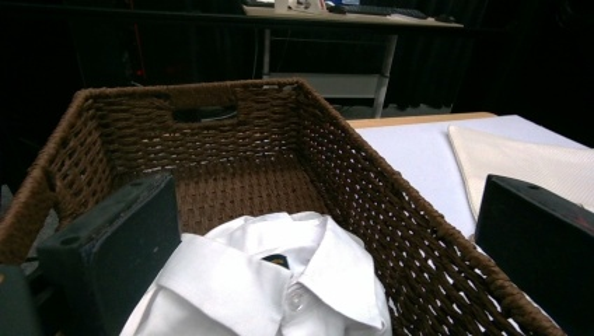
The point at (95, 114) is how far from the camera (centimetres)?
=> 34.3 cm
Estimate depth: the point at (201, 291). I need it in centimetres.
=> 17.8 cm
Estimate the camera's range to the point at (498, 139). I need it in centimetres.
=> 55.4 cm
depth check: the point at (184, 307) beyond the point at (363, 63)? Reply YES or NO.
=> NO
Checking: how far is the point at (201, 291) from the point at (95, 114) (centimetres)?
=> 27.4 cm
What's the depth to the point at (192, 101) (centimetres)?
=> 37.6 cm
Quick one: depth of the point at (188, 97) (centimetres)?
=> 37.3 cm
